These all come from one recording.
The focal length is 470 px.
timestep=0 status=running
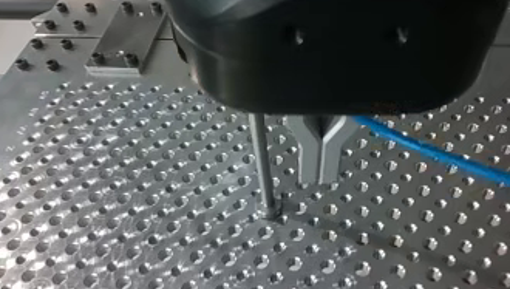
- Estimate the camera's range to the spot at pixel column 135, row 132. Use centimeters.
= 36.7
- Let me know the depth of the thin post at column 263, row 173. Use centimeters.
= 27.8
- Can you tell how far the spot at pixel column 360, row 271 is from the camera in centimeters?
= 27.6
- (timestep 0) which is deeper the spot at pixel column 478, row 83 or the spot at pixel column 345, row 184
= spot at pixel column 478, row 83
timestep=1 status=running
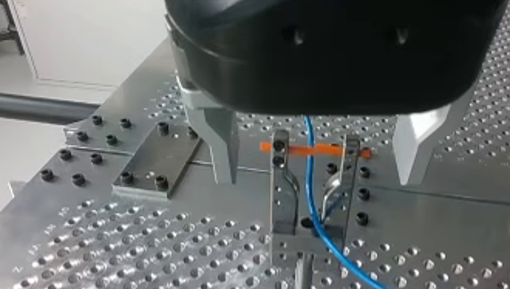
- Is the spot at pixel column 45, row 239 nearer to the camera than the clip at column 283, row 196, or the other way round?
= clip at column 283, row 196
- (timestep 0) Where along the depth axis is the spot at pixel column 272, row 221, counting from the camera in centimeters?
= 30.1
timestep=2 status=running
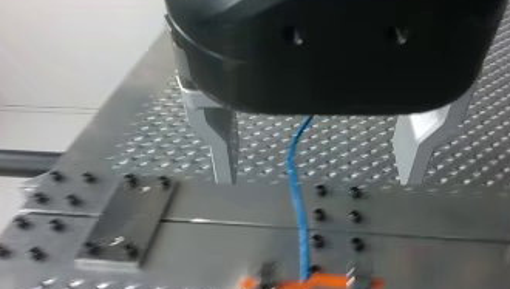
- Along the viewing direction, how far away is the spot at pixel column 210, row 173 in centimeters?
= 43.9
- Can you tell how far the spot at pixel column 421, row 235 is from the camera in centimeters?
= 36.3
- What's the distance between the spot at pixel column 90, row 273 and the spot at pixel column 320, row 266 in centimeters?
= 16.9
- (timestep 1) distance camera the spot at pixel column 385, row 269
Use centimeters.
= 33.2
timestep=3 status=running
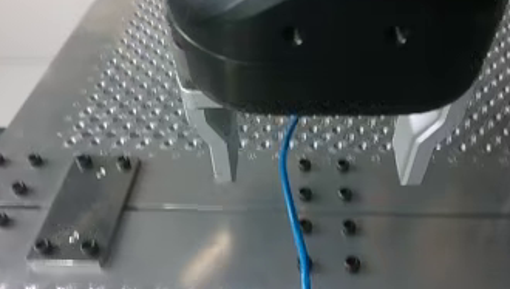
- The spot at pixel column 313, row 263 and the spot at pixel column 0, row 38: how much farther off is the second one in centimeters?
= 137.8
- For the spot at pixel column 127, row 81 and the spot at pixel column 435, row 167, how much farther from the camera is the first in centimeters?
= 10.3
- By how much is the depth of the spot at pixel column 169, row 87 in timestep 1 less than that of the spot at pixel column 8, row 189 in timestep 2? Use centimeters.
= 100.5
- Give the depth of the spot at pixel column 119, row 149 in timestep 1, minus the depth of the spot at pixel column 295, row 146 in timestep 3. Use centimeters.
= 6.9
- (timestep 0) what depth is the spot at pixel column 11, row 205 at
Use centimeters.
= 33.2
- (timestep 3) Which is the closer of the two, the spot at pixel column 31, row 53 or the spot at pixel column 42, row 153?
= spot at pixel column 42, row 153
